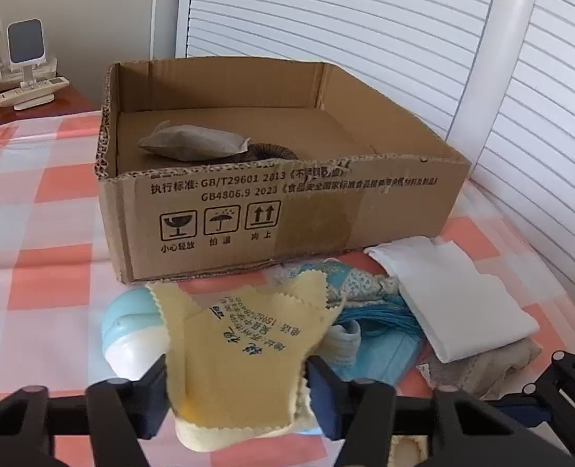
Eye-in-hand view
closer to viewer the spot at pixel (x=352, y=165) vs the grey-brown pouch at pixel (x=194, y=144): spot at pixel (x=352, y=165)
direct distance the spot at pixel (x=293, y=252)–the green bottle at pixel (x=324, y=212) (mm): not visible
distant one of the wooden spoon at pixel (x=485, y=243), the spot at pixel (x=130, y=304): not in view
